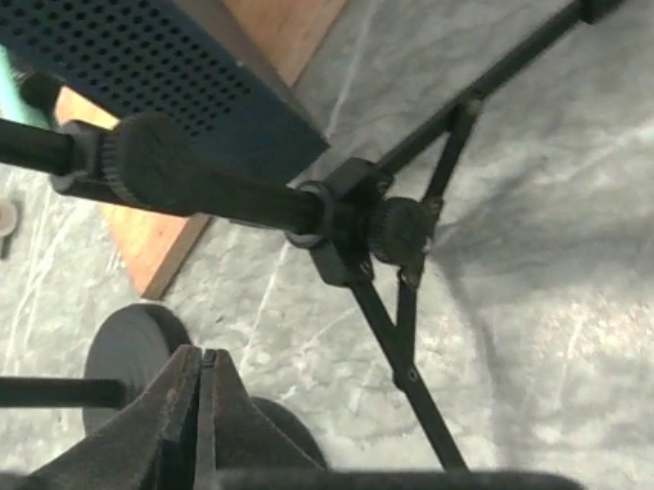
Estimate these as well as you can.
Prompt: distance from camera to the spot at pixel (271, 400)?
A) 0.582 meters
B) 0.320 meters
Response: B)

Prompt: please estimate depth for the spot at pixel (175, 161)
A) 0.219 meters
B) 0.309 meters
C) 0.155 meters
Response: C)

Prompt: From the camera's point of view, is the spot at pixel (622, 2) more than 0.57 meters away?
A) No
B) Yes
Response: A)

Prompt: Not the pixel distance, the real one: how far is the spot at pixel (622, 2) from the spot at pixel (271, 400)?
A) 0.144 meters
B) 0.214 meters
C) 0.097 meters
D) 0.065 meters
Response: B)

Prompt: How do the spot at pixel (388, 8) and the spot at pixel (648, 400) compare, which is closer to the camera?
A) the spot at pixel (388, 8)
B) the spot at pixel (648, 400)
Response: B)

Prompt: Tell me whether the spot at pixel (144, 374) is closer to the camera than the spot at pixel (365, 280).
A) No
B) Yes
Response: A)

Prompt: Tell me how far it is between the spot at pixel (365, 280) and the spot at pixel (388, 8).
A) 0.144 meters
B) 0.075 meters
Response: A)

